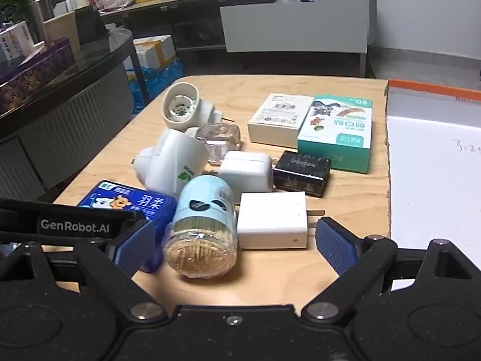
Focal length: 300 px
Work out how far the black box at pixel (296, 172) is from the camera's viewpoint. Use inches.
Maybe 9.8 inches.
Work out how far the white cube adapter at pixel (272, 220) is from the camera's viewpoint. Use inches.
Maybe 8.0 inches.
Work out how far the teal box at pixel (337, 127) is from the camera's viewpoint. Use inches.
Maybe 10.9 inches.
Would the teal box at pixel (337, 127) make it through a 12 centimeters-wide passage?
Yep
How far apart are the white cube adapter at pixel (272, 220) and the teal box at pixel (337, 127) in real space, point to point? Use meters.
Best guess: 0.125 meters.
